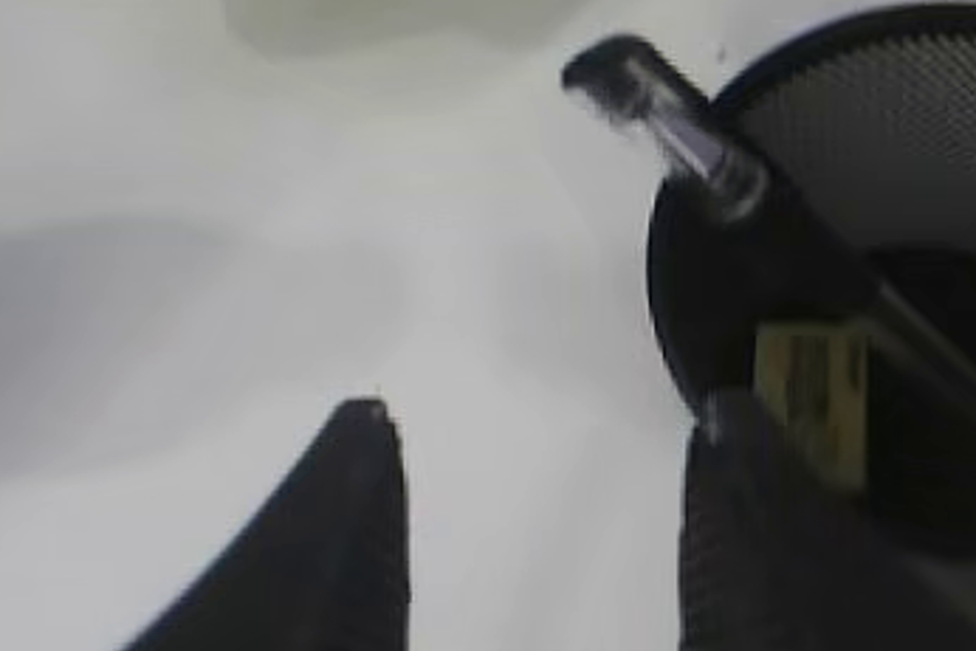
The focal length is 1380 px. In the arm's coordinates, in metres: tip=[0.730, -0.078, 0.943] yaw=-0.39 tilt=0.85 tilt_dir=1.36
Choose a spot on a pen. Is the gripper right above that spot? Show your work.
Pen: pixel (768, 232)
Spot straight below the gripper: (691, 601)
Error right in the picture ≈ 0.022 m
Error up in the picture ≈ 0.045 m
Picture right, in the arm's axes = (cos(yaw), sin(yaw)) = (cos(-0.39), sin(-0.39)) = (0.925, -0.380)
Picture up, in the arm's axes = (-sin(yaw), cos(yaw)) = (0.380, 0.925)
Move = error right * picture right + error up * picture up = 0.022 * (0.925, -0.380) + 0.045 * (0.380, 0.925) = (0.037, 0.033) m
Target = tip + move = (0.730, -0.078) + (0.037, 0.033) = (0.767, -0.045) m
Distance to move = sqrt(0.037^2 + 0.033^2) = 0.050 m
Lined up (within 0.02 m)? 0.050 >= 0.02, so no
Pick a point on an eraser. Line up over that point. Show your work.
Eraser: pixel (825, 407)
Spot straight below the gripper: (691, 601)
Error right in the picture ≈ 0.029 m
Error up in the picture ≈ 0.031 m
Picture right, in the arm's axes = (cos(yaw), sin(yaw)) = (cos(-0.39), sin(-0.39)) = (0.925, -0.380)
Picture up, in the arm's axes = (-sin(yaw), cos(yaw)) = (0.380, 0.925)
Move = error right * picture right + error up * picture up = 0.029 * (0.925, -0.380) + 0.031 * (0.380, 0.925) = (0.039, 0.018) m
Target = tip + move = (0.730, -0.078) + (0.039, 0.018) = (0.769, -0.060) m
Distance to move = sqrt(0.039^2 + 0.018^2) = 0.043 m
Already lined up (within 0.02 m)? 0.043 >= 0.02, so no
